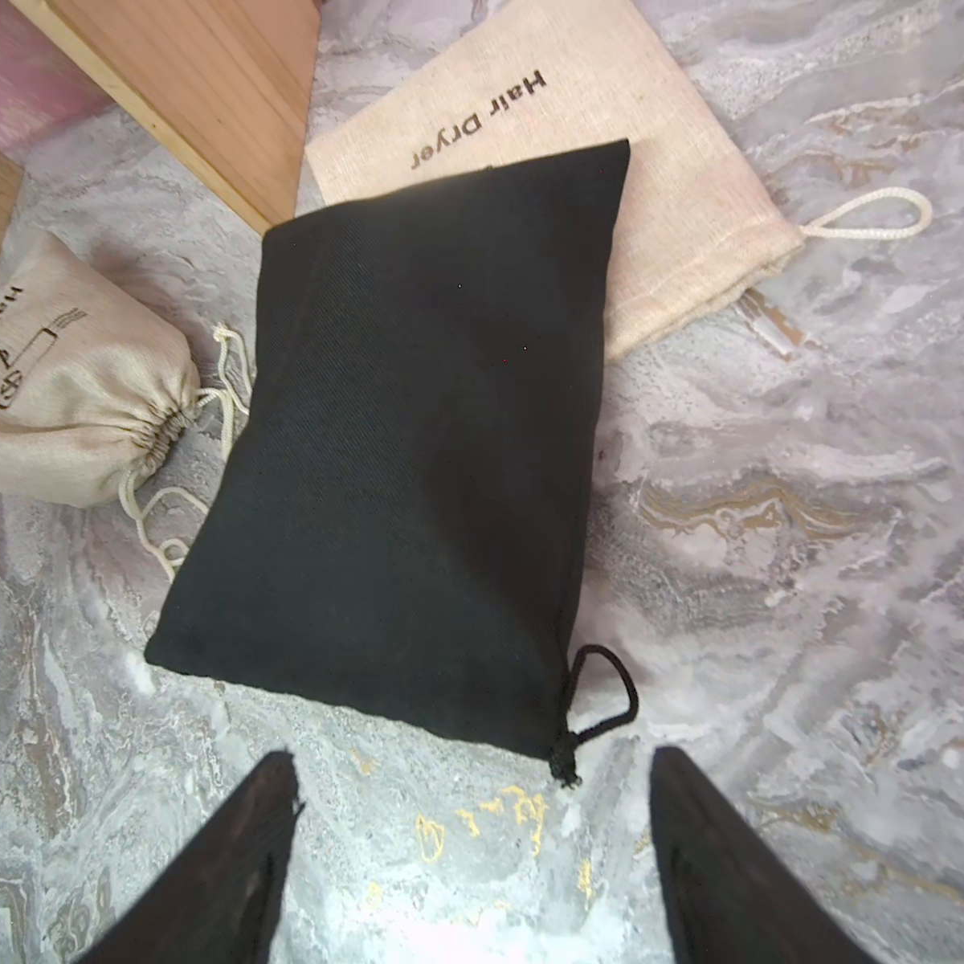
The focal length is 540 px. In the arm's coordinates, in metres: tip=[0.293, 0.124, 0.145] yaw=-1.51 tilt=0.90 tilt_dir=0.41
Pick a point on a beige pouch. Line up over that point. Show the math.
Beige pouch: at (562, 75)
Where the gripper would land: (600, 735)
Gap right in the image ≈ 0.005 m, ignoring height (the point only appears left of the landing spot because of the viewpoint)
Gap up in the image ≈ 0.320 m
Image right, in the arm's axes = (cos(yaw), sin(yaw)) = (cos(-1.51), sin(-1.51)) = (0.061, -0.998)
Image up, in the arm's axes = (-sin(yaw), cos(yaw)) = (0.998, 0.061)
Move = gap right · image right + gap up · image up = 0.005 · (0.061, -0.998) + 0.320 · (0.998, 0.061) = (0.320, 0.015) m
Target = tip + move = (0.293, 0.124) + (0.320, 0.015) = (0.613, 0.139) m
Length of the move = √(0.320² + 0.015²) = 0.320 m
Lined up before moving (within 0.02 m)? 0.320 ≥ 0.02, so no
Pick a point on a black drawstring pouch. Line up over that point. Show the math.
Black drawstring pouch: at (380, 580)
Where the gripper would land: (600, 735)
Gap right in the image ≈ -0.061 m
Gap up in the image ≈ 0.048 m
Image right, in the arm's axes = (cos(yaw), sin(yaw)) = (cos(-1.51), sin(-1.51)) = (0.061, -0.998)
Image up, in the arm's axes = (-sin(yaw), cos(yaw)) = (0.998, 0.061)
Move = gap right · image right + gap up · image up = -0.061 · (0.061, -0.998) + 0.048 · (0.998, 0.061) = (0.044, 0.064) m
Target = tip + move = (0.293, 0.124) + (0.044, 0.064) = (0.337, 0.188) m
Length of the move = √(0.044² + 0.064²) = 0.078 m
Lined up before moving (within 0.02 m)? 0.078 ≥ 0.02, so no
